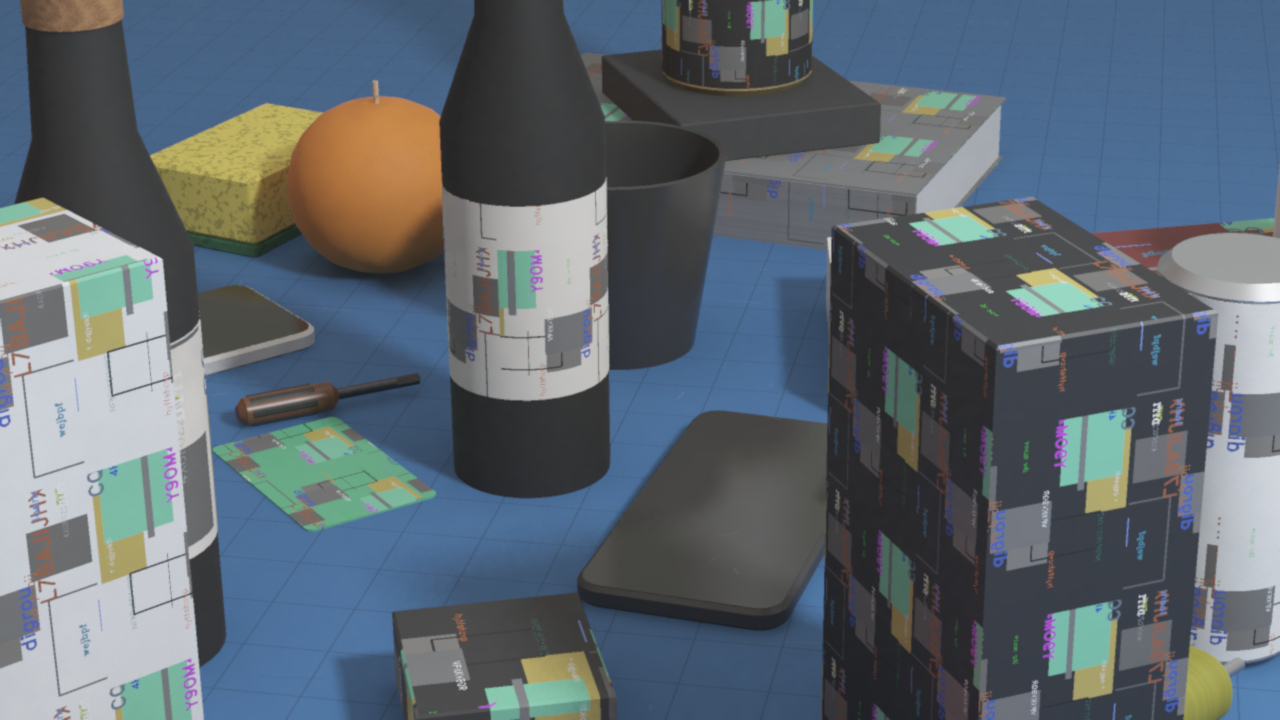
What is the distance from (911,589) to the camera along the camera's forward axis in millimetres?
701

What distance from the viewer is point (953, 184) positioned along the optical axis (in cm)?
122.0

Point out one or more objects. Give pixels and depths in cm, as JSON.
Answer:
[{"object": "phone", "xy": [720, 526], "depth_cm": 90.0}, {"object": "screwdriver", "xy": [308, 399], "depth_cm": 100.6}]

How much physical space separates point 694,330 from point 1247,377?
335 mm

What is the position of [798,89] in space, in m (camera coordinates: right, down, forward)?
(0.077, -0.132, 1.232)

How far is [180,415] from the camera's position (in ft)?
2.605

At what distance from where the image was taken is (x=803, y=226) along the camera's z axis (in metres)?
1.179

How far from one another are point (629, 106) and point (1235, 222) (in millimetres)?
317

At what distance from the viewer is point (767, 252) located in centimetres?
117.7

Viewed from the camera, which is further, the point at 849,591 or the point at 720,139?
the point at 720,139

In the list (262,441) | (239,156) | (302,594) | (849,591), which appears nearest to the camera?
(849,591)

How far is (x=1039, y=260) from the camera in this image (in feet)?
2.253

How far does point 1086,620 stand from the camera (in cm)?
67.4

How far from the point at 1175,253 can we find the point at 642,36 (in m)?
0.759

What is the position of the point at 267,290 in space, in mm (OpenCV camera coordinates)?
(-168, -31, 1139)

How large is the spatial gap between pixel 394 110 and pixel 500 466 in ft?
0.823

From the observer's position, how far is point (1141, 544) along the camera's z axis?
2.204 feet

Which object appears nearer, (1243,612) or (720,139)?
(1243,612)
